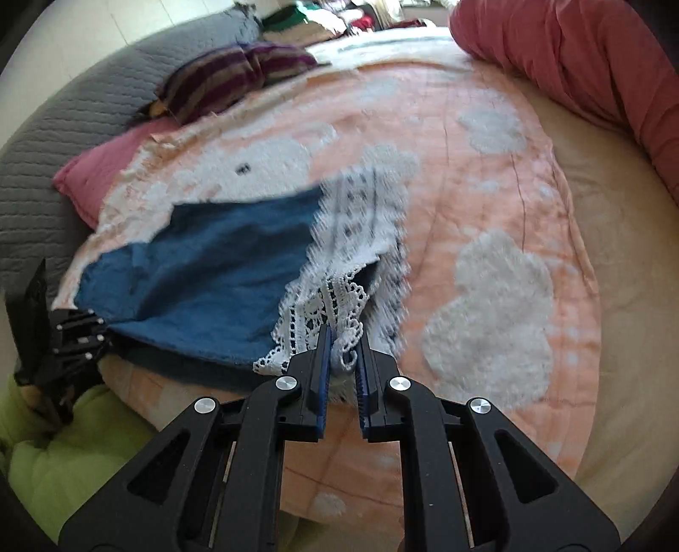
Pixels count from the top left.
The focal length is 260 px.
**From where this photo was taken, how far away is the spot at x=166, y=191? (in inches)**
19 in

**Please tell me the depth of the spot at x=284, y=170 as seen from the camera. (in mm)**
349 mm

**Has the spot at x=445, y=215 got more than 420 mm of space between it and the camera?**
nope

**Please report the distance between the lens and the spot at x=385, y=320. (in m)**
0.16 m

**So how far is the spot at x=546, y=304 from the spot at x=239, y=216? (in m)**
0.29 m

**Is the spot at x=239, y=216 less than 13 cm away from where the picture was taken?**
nope

